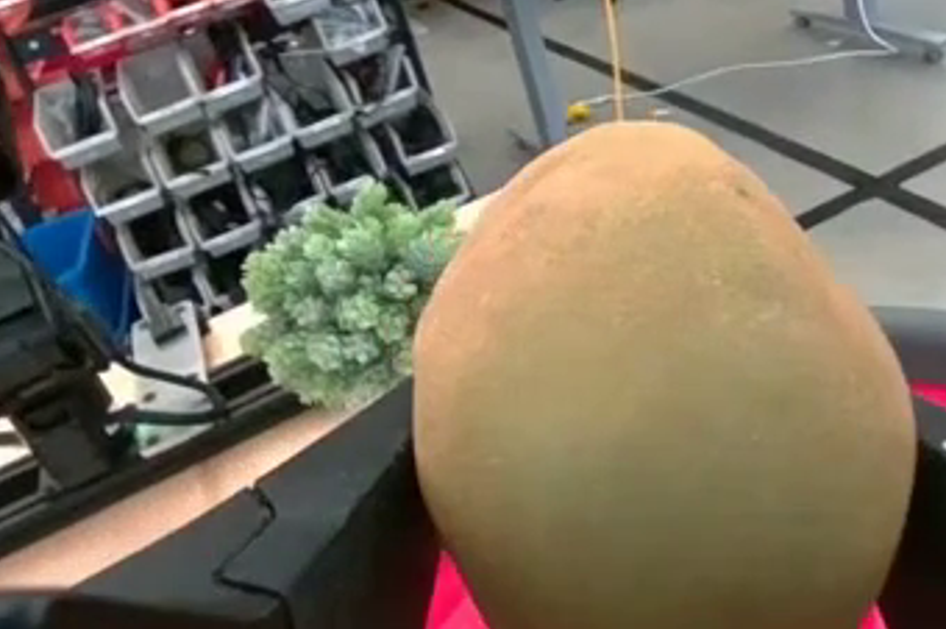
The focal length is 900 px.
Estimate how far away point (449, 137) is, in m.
2.342
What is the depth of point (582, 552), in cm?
7.0
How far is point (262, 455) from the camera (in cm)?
57.6
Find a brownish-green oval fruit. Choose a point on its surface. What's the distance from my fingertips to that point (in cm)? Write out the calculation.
Where the fingertips would meet: pixel (637, 407), depth ≈ 10.9 cm
Brownish-green oval fruit: pixel (666, 427), depth ≈ 7.0 cm
Forward = object depth − fingertip depth = 7.0 − 10.9 = -3.9 cm
Right of the fingertips ≈ -0.1 cm
Down from the fingertips ≈ -0.5 cm
Total distance = √(forward² + right² + down²) = √((-3.9)² + (-0.1)² + (-0.5)²) = 3.9 cm
